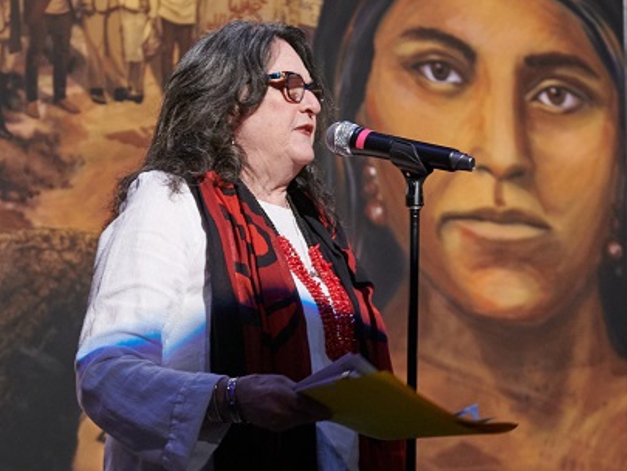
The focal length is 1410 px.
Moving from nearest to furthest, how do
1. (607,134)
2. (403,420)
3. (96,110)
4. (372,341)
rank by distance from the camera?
(403,420) < (372,341) < (96,110) < (607,134)

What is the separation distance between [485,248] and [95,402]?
278 cm

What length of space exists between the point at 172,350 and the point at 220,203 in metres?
0.27

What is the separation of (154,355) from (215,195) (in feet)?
1.07

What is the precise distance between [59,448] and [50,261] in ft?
1.77

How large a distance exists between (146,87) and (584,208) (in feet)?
5.24

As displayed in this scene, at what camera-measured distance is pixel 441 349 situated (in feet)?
15.2

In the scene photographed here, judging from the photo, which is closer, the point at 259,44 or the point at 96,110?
the point at 259,44

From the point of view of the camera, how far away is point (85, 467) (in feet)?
13.3

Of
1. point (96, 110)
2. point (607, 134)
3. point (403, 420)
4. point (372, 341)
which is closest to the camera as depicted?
point (403, 420)

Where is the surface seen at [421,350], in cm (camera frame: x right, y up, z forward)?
(36, -38, 466)

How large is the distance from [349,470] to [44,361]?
73.4 inches

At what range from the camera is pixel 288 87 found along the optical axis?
2516mm

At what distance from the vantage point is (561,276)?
4823 millimetres

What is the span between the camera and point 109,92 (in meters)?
4.25

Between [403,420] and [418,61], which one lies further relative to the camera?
[418,61]

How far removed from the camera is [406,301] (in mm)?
4645

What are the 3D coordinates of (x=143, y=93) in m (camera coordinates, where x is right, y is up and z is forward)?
(-0.52, 0.43, 4.31)

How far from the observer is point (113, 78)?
4273 mm

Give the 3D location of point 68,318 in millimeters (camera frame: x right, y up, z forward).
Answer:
(-713, -241, 4106)

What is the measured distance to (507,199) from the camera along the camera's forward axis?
479 centimetres

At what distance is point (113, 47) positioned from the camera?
14.1 ft

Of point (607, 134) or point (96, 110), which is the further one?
point (607, 134)
